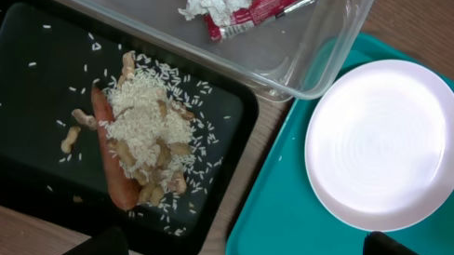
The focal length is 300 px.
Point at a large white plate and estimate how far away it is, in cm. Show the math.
Pixel: (385, 145)
Edges: (325, 207), (447, 85)
Size in pixels = sqrt((447 - 325)^2 + (207 - 85)^2) = 173 px
Physical size ≈ 18.6 cm
Distance from the camera = focal length * physical size / size in pixels = 300 * 18.6 / 173 = 32.3 cm
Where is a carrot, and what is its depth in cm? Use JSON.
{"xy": [115, 178], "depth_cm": 29.0}
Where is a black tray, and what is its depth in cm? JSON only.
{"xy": [4, 108], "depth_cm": 29.5}
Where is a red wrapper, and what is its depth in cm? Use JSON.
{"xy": [264, 6], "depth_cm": 28.8}
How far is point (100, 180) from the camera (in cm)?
31.2
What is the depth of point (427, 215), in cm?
33.8
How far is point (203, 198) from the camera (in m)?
0.327
